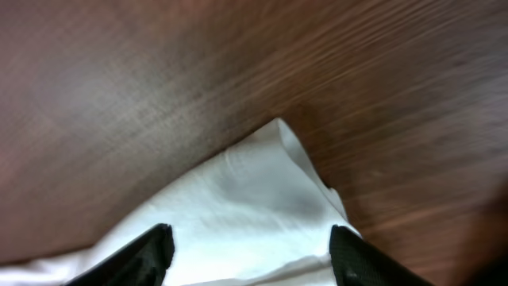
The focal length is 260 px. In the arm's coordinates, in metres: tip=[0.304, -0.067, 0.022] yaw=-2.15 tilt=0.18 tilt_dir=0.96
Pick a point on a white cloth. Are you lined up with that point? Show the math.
White cloth: pixel (251, 210)
Spot straight below the gripper: (260, 199)
Error right in the picture ≈ -0.004 m
Error up in the picture ≈ -0.006 m
Picture right, in the arm's axes = (cos(yaw), sin(yaw)) = (cos(-2.15), sin(-2.15)) = (-0.547, -0.837)
Picture up, in the arm's axes = (-sin(yaw), cos(yaw)) = (0.837, -0.547)
Move = error right · picture right + error up · picture up = -0.004 · (-0.547, -0.837) + (-0.006) · (0.837, -0.547) = (-0.003, 0.007) m
Goal = tip + move = (0.304, -0.067) + (-0.003, 0.007) = (0.301, -0.060) m
Distance to move = √((-0.003)² + 0.007²) = 0.008 m
Lined up (within 0.02 m)? 0.008 < 0.02, so yes
